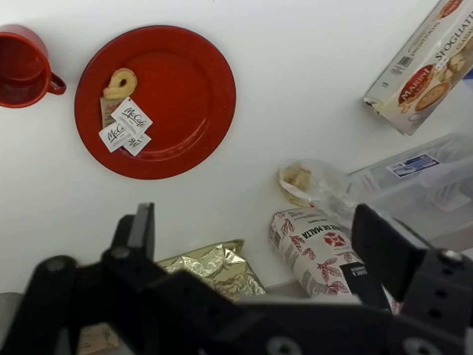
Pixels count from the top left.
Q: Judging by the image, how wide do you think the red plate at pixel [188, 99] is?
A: approx. 24.9 cm
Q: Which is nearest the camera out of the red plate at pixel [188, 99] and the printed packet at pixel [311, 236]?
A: the red plate
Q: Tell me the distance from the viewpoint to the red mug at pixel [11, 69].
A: approx. 48.3 cm
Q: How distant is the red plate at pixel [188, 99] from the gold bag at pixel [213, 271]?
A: approx. 36.8 cm
